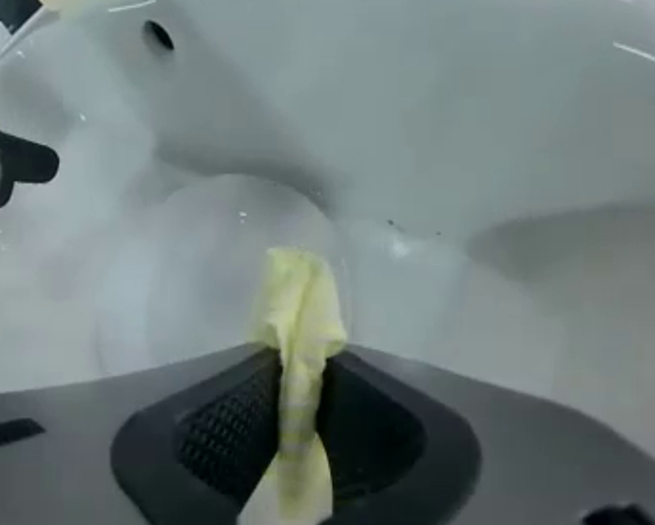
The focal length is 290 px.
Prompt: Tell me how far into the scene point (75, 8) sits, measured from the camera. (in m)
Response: approx. 0.105m

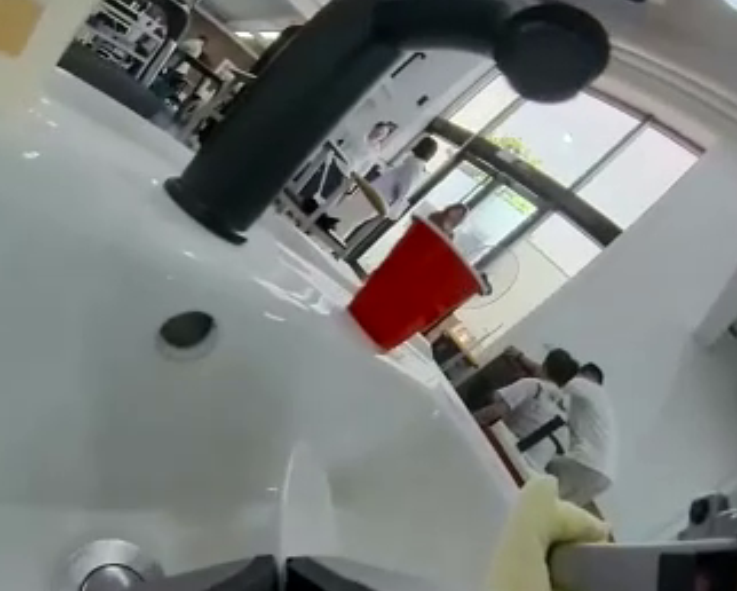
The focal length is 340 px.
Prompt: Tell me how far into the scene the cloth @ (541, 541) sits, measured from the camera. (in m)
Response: approx. 0.140m

